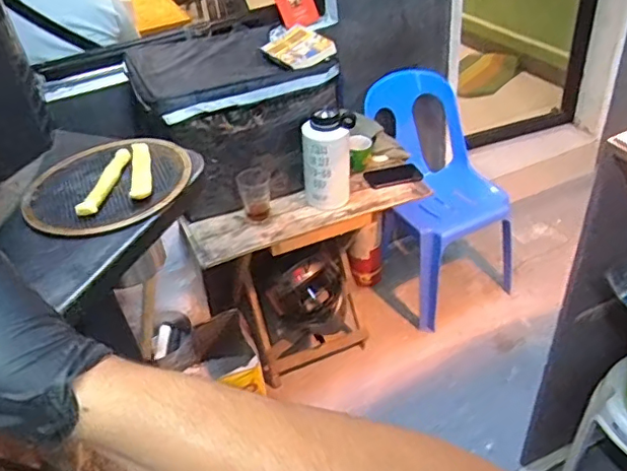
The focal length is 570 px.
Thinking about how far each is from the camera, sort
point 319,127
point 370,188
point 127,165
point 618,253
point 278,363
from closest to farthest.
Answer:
point 127,165, point 618,253, point 319,127, point 370,188, point 278,363

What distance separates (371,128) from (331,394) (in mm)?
941

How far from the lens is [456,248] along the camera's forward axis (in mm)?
2281

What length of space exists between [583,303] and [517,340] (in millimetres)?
795

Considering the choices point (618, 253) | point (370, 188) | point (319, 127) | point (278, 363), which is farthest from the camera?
point (278, 363)

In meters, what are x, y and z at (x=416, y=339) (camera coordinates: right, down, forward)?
(0.380, 0.384, 2.114)

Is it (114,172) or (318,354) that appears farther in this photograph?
(318,354)

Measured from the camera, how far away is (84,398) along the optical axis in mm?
258

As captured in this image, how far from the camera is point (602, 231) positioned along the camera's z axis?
43.88 inches

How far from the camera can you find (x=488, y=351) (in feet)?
6.443

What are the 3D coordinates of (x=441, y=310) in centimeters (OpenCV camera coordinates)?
(49.0, 28.5, 218.5)

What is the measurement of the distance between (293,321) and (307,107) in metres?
0.780

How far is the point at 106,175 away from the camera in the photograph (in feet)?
2.835

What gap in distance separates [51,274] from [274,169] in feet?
3.067

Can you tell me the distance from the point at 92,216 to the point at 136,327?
0.765 metres

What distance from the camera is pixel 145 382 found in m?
0.272

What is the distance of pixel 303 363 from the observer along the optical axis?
1.992m

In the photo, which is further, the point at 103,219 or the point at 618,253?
the point at 618,253

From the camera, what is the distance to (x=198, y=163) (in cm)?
87.2

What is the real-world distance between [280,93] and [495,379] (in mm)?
1150

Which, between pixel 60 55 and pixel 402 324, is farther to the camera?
pixel 402 324

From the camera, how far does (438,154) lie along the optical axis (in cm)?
225.4

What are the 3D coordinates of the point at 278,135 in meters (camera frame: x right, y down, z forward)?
(-0.094, -0.269, 1.540)
